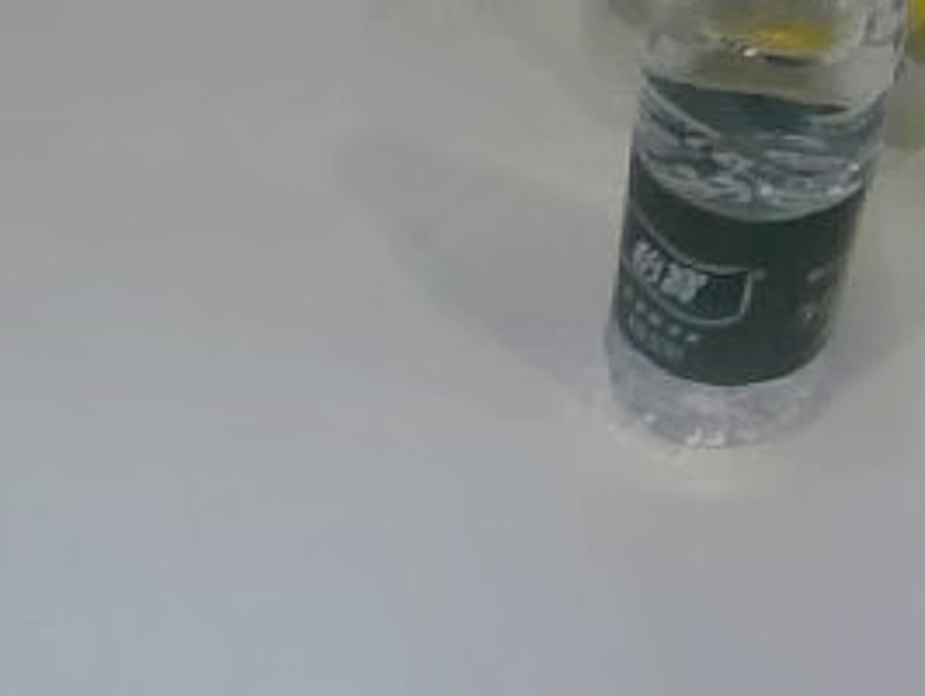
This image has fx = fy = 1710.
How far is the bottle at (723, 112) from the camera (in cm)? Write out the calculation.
Real span ≈ 5.5 cm
Endpoints: (641, 92), (874, 149)
Span in pixels = √((874 - 641)² + (149 - 92)²) = 240 px
Depth = focal length × real span / span in pixels = 1710 × 5.5 / 240 = 39.2 cm
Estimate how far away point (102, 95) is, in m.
0.561
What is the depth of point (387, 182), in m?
0.534
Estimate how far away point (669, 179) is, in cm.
40.5
